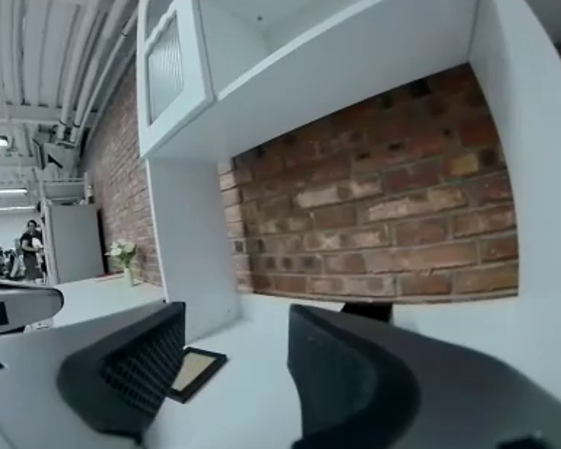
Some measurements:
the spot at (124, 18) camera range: 85.0 centimeters
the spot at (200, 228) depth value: 58.7 centimeters
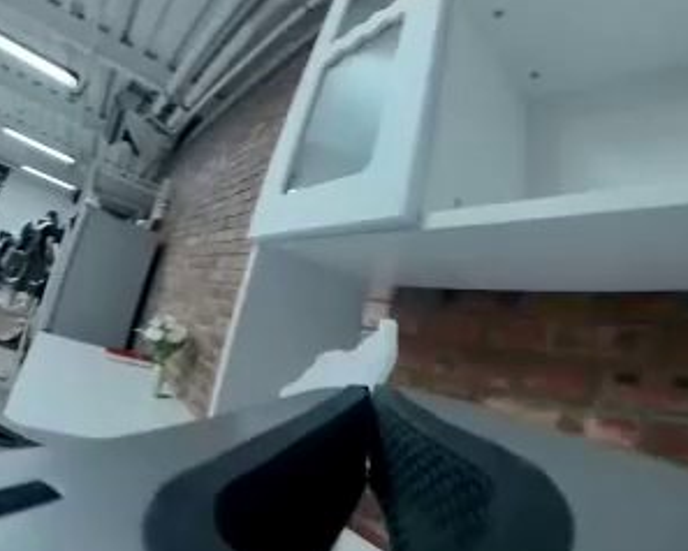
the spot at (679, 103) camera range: 30.1 centimeters
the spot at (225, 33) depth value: 181.8 centimeters
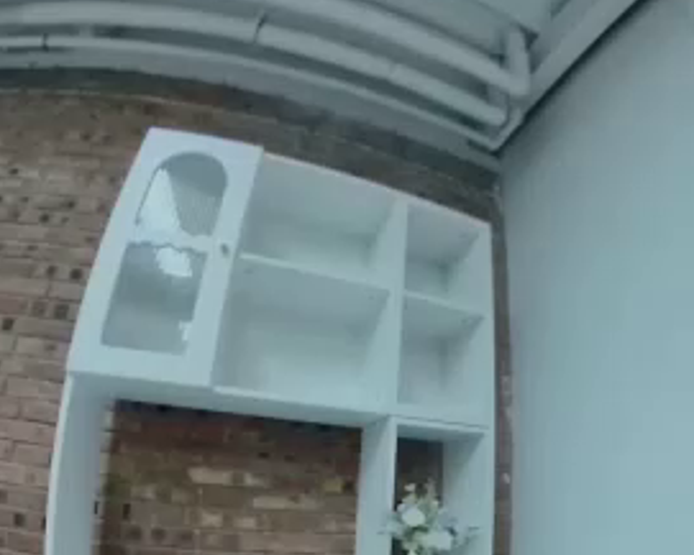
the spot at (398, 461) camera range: 105.5 centimeters
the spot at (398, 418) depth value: 83.8 centimeters
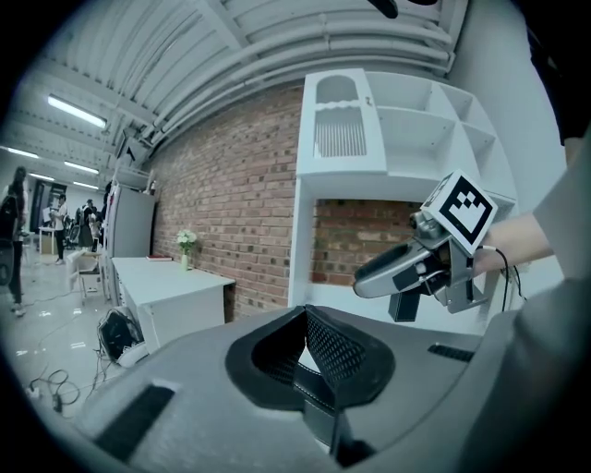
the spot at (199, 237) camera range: 102.0 centimeters
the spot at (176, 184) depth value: 123.8 centimeters
